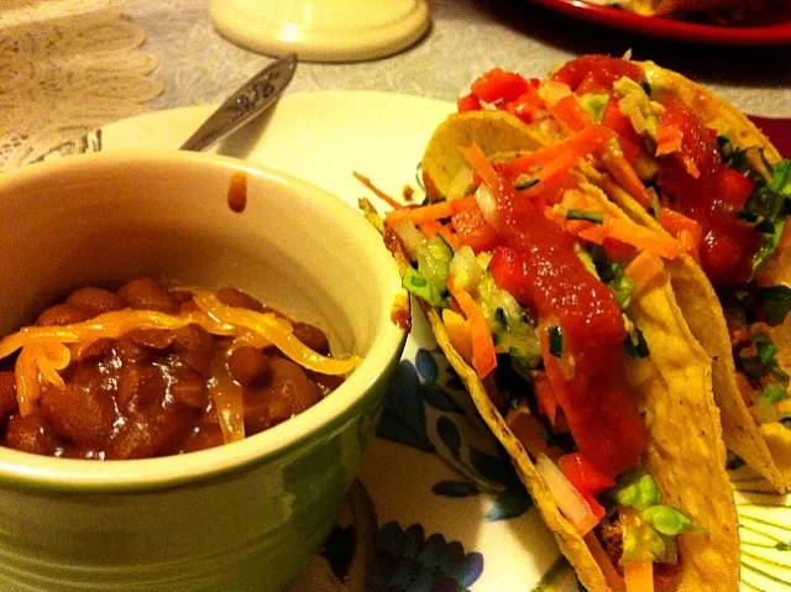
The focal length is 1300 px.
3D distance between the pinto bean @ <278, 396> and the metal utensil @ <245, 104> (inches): 7
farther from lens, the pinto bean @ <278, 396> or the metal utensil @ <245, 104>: metal utensil
